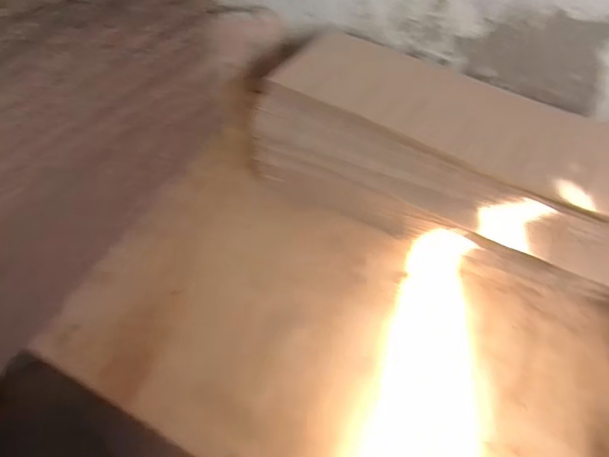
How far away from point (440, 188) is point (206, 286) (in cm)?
35.5

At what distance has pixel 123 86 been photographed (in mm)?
505

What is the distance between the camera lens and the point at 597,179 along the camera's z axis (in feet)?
2.093

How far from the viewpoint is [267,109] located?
0.699 metres

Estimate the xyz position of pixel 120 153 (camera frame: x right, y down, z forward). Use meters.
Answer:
(-0.230, -0.093, 0.549)

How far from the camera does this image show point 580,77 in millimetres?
796

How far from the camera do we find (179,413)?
530mm

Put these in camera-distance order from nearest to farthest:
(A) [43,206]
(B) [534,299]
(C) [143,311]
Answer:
1. (A) [43,206]
2. (C) [143,311]
3. (B) [534,299]

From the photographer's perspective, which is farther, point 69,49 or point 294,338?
point 294,338

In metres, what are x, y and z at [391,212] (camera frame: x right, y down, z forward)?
(0.124, -0.025, 0.684)

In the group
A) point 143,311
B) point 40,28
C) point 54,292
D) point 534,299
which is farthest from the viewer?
point 534,299

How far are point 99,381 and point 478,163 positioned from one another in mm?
567

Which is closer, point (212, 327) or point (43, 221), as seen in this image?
point (43, 221)

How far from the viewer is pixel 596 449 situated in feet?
1.789

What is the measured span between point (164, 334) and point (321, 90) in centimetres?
42.0

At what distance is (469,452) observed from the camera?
1.785ft

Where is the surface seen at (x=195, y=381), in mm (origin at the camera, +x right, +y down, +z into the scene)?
(-133, 184, 556)

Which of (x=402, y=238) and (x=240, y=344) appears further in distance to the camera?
(x=402, y=238)

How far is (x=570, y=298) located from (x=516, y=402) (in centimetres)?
19.1

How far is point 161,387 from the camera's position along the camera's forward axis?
0.546 m

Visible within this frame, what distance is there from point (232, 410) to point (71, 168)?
1.099 feet

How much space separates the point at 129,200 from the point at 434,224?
0.425 m

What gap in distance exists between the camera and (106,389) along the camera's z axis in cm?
52.9
